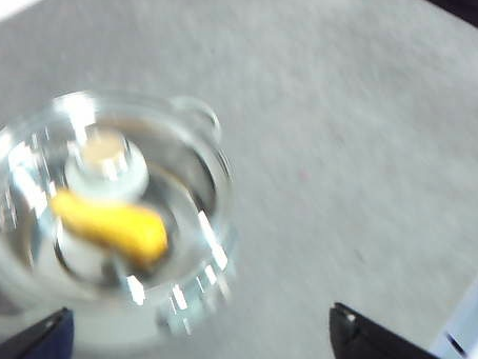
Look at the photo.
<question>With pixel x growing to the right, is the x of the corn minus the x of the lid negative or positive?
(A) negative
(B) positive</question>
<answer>B</answer>
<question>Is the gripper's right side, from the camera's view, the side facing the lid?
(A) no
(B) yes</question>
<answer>A</answer>
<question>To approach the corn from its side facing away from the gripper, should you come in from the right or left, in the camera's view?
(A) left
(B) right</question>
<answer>A</answer>
